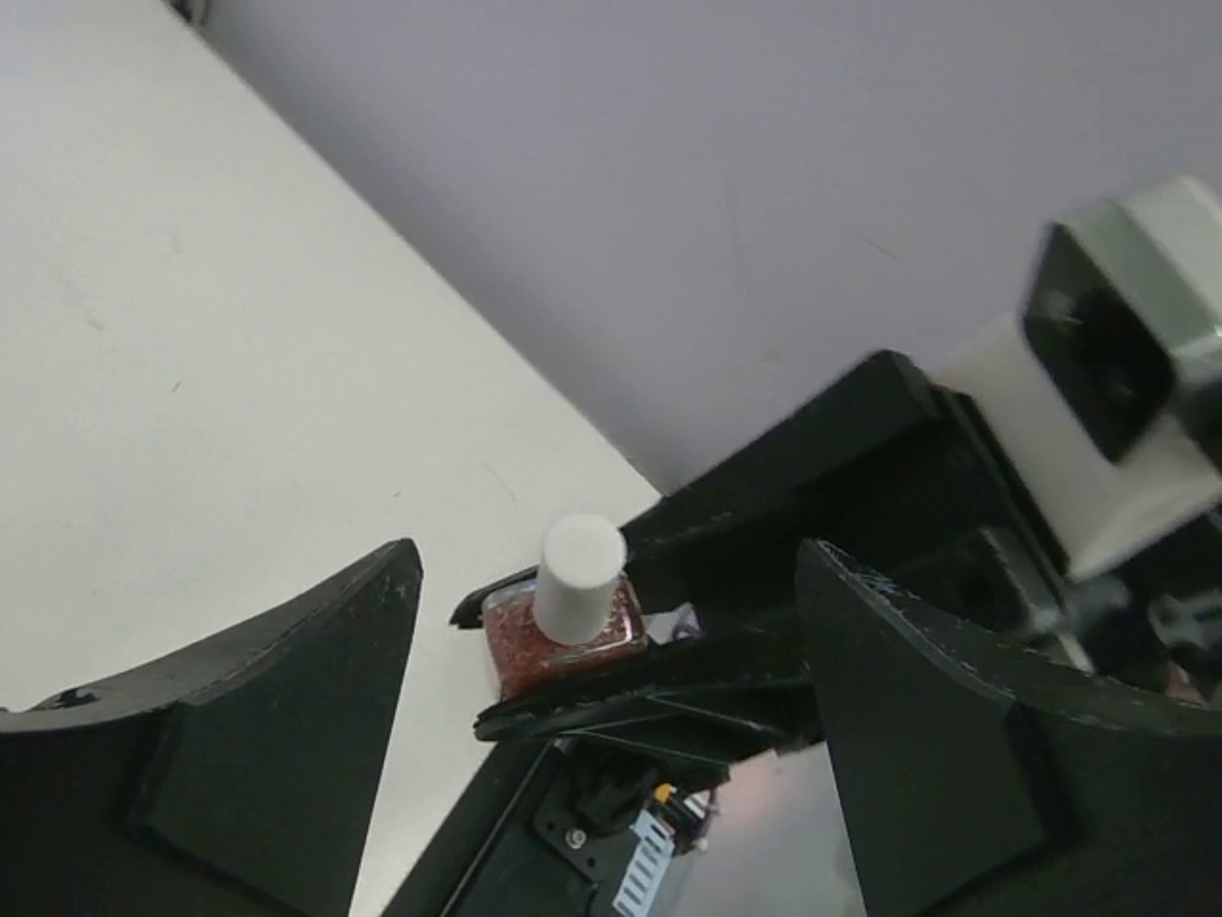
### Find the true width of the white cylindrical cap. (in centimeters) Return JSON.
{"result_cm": 1.5}

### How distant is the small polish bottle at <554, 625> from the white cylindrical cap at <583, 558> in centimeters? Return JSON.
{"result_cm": 2.3}

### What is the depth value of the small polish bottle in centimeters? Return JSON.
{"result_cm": 15.8}

